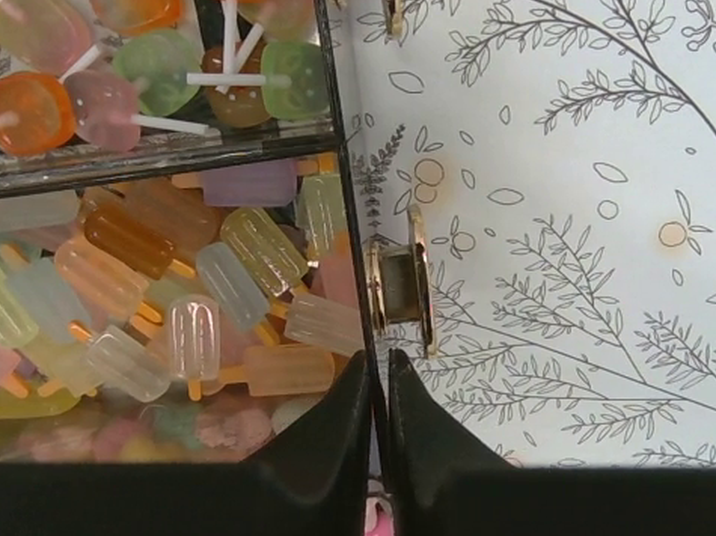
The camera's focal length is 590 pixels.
Query: What is the distance between the camera and the surface at (463, 62) in centimetres? Return JSON.
Result: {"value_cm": 17}
Query: Find the depth of the surface at (244, 8). Give it in centimetres. Return JSON.
Result: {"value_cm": 16}
Query: How far off is the surface at (463, 62) from the surface at (244, 8) in centimetres? Return JSON.
Result: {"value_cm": 6}
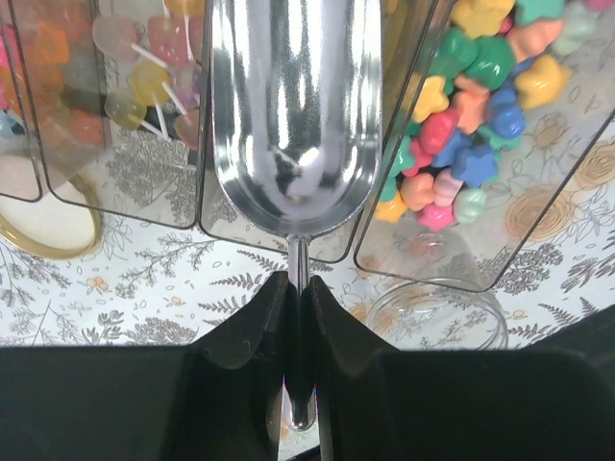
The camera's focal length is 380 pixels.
Query: What is the distance between the camera and the surface at (483, 433) in centimetres? Return JSON.
Result: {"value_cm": 3}
Query: Find the depth of the surface at (245, 172). Give it in centimetres. Return JSON.
Result: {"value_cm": 12}
Query: How far off is the surface at (245, 172) from the surface at (367, 35) in centimetres? Return JSON.
Result: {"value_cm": 5}
